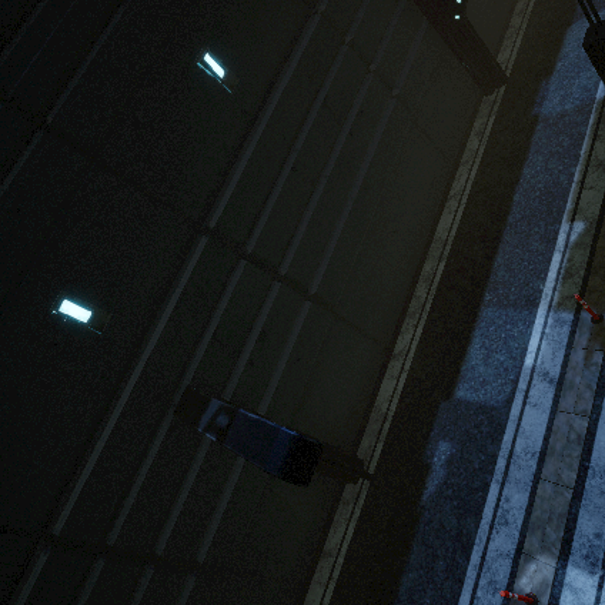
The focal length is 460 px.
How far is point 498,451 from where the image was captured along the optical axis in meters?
8.79

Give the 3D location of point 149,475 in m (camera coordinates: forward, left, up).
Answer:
(8.35, 2.79, -3.15)

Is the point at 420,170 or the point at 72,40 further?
the point at 420,170

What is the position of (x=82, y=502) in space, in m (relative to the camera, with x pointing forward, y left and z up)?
(7.72, 3.71, -3.37)

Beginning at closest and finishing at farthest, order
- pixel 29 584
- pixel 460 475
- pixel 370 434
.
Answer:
pixel 29 584, pixel 460 475, pixel 370 434

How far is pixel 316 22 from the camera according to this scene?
411 inches

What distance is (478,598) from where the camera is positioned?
788 cm

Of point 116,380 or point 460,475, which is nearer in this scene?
point 116,380

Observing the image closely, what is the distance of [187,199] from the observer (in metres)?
8.92

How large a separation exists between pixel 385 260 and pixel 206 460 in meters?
6.65

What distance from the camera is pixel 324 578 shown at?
1038 cm

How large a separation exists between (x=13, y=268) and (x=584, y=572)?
993 cm

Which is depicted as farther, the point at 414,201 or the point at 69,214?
the point at 414,201

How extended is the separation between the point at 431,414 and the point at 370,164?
6.21m

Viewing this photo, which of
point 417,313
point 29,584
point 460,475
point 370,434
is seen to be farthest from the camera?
point 417,313

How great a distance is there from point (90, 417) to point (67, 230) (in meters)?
3.24

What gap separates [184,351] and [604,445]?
7.46 m

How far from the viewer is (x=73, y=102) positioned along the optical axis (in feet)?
24.8

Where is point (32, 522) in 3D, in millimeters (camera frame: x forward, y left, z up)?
(7486, 4407, -3589)

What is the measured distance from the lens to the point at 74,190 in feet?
25.5

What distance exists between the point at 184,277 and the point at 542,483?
742 centimetres

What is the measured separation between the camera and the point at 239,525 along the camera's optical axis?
9.44 meters

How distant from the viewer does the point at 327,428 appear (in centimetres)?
1102
